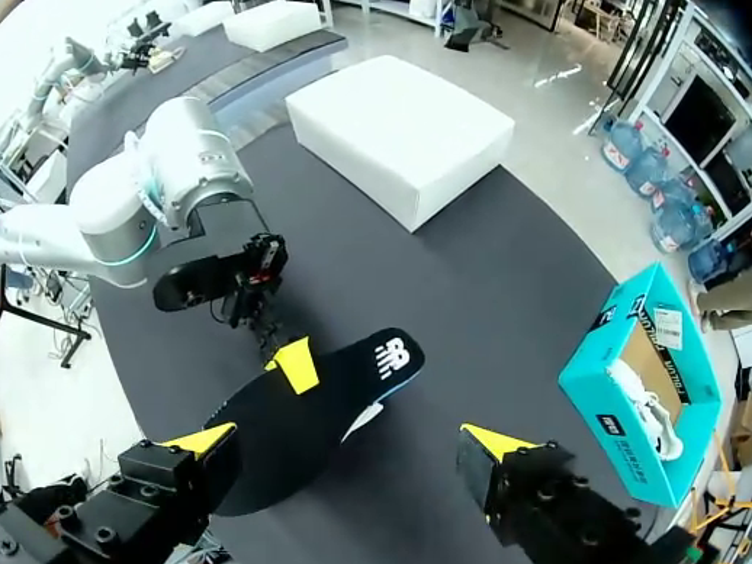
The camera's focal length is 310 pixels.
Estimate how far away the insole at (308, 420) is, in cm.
23.9
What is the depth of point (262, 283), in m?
0.24
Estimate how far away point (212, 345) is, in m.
0.53
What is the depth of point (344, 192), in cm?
59.4
